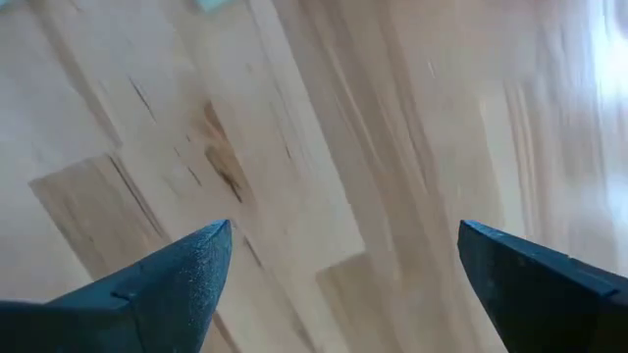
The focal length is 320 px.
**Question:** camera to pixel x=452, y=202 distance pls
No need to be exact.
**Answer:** 0.18 m

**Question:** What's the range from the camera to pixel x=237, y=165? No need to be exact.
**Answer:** 0.16 m

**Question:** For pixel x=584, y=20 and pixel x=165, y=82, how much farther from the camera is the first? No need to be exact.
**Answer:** 0.03 m

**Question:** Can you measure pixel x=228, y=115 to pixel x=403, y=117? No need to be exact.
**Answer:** 0.09 m

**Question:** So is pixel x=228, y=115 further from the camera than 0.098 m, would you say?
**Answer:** yes

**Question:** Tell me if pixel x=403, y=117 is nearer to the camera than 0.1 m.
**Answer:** no

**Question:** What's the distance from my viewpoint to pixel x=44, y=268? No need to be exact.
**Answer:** 0.15 m

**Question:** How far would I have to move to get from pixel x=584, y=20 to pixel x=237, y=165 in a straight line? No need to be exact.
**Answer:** 0.21 m

